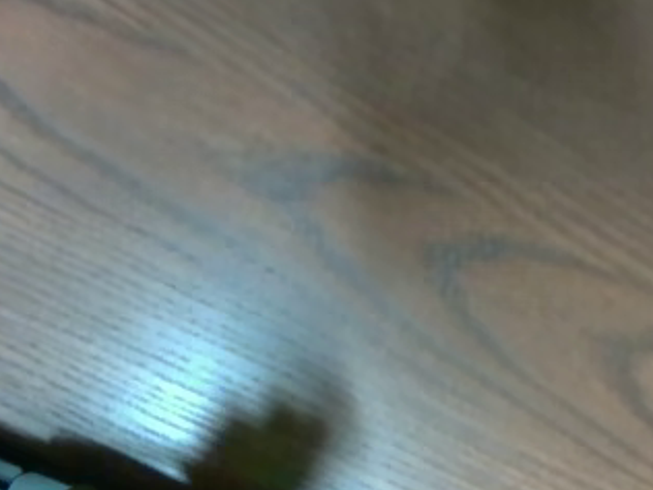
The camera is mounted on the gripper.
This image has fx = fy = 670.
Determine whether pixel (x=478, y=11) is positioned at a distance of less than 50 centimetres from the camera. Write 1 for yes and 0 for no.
1
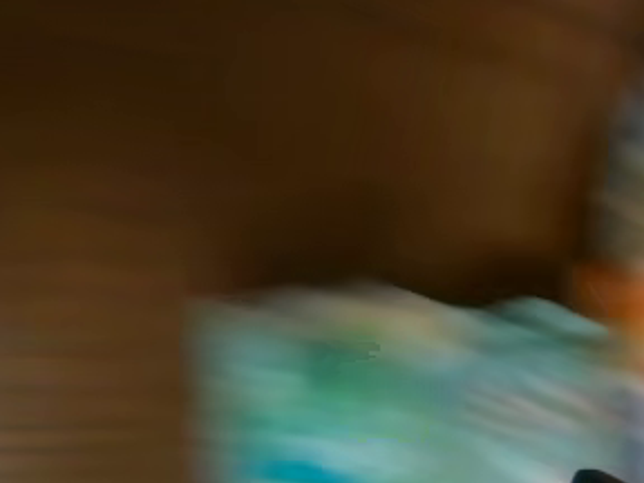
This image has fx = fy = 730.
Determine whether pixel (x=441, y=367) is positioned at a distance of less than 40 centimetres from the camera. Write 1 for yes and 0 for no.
1
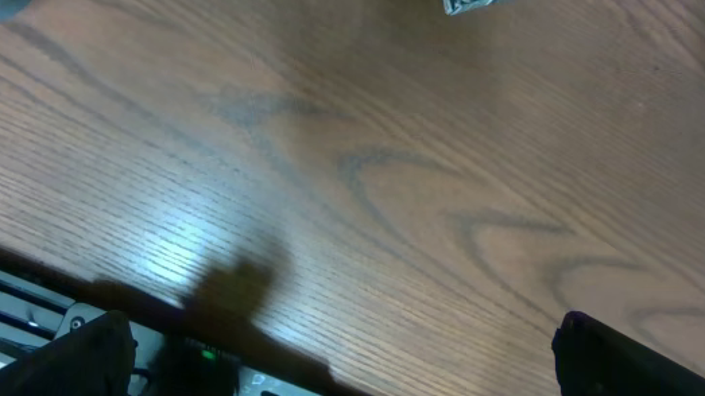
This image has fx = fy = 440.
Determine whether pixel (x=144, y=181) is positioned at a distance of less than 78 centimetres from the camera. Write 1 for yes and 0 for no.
1
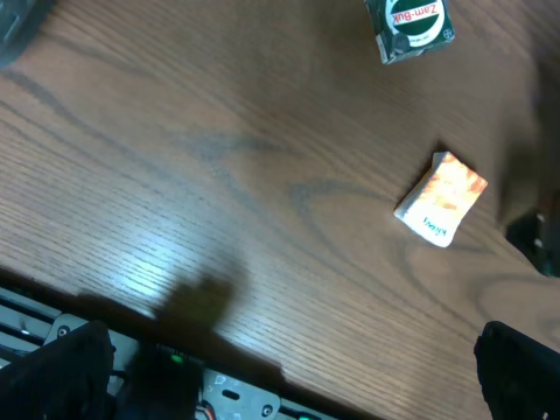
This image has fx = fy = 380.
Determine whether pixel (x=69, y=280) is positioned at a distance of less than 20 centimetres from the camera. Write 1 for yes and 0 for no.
0
